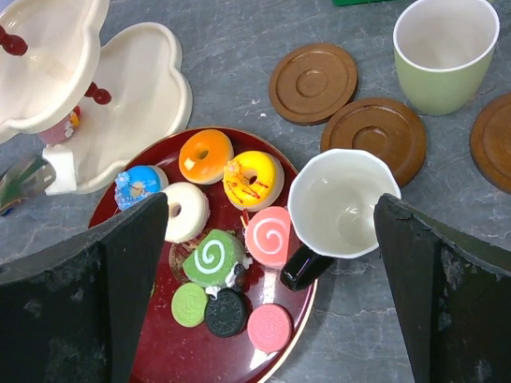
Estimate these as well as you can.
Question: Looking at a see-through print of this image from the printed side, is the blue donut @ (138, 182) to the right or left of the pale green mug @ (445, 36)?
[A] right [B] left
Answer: B

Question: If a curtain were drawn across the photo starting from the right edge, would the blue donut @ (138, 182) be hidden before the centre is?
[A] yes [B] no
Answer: B

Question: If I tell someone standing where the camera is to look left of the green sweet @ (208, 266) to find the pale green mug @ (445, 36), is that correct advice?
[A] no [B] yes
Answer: A

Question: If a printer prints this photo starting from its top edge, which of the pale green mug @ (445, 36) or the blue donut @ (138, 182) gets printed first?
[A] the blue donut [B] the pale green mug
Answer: B

